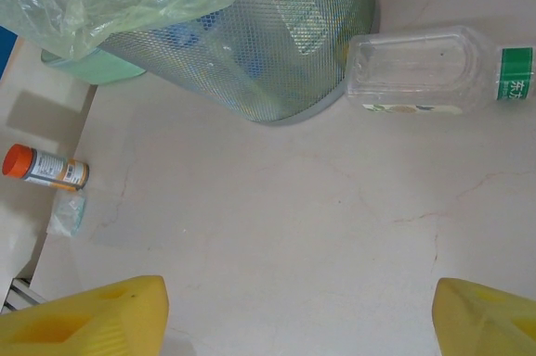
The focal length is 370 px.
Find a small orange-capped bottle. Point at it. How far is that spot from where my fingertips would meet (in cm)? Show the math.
Where the fingertips would meet: at (300, 295), depth ≈ 9.4 cm
Small orange-capped bottle: at (28, 164), depth ≈ 54.8 cm
Ahead = object depth − fingertip depth = 54.8 − 9.4 = 45.4 cm
Right of the fingertips ≈ -40.6 cm
Down from the fingertips ≈ -3.4 cm
Distance = √(ahead² + right² + down²) = √(45.4² + (-40.6)² + (-3.4)²) = 61.0 cm
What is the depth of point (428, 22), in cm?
34.8
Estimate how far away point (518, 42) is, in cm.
29.7
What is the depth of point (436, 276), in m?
0.282
